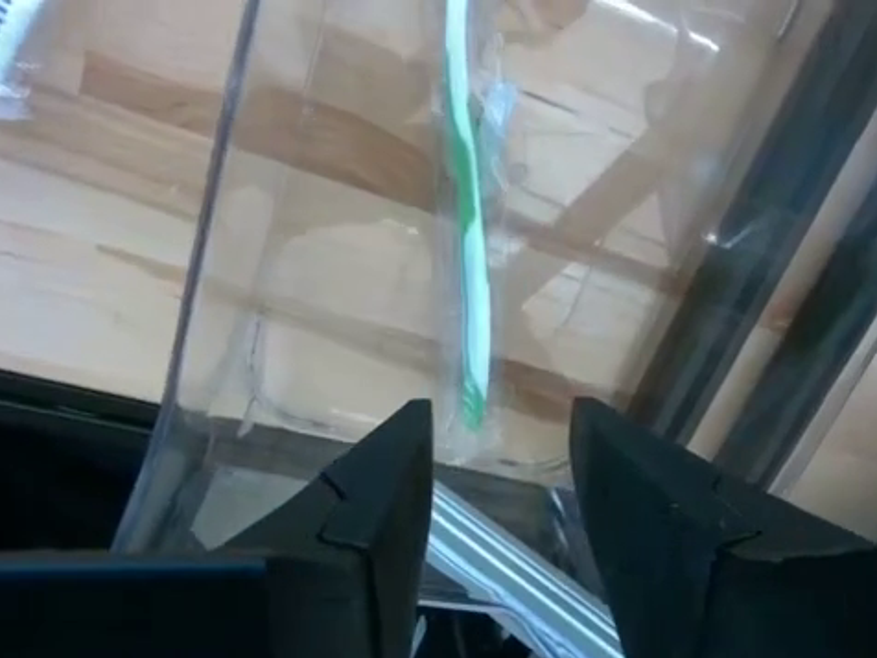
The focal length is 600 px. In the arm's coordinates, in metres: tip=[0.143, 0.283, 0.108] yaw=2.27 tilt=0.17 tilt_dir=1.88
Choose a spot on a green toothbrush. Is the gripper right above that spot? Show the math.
Green toothbrush: pixel (472, 258)
Where the gripper would land: (437, 249)
Error right in the image ≈ 0.012 m
Error up in the image ≈ -0.002 m
Image right, in the arm's axes = (cos(yaw), sin(yaw)) = (cos(2.27), sin(2.27)) = (-0.644, 0.765)
Image up, in the arm's axes = (-sin(yaw), cos(yaw)) = (-0.765, -0.644)
Move = error right * image right + error up * image up = 0.012 * (-0.644, 0.765) + (-0.002) * (-0.765, -0.644) = (-0.006, 0.010) m
Target = tip + move = (0.143, 0.283) + (-0.006, 0.010) = (0.137, 0.293) m
Distance to move = sqrt((-0.006)^2 + 0.010^2) = 0.012 m
Lined up (within 0.02 m)? 0.012 < 0.02, so yes
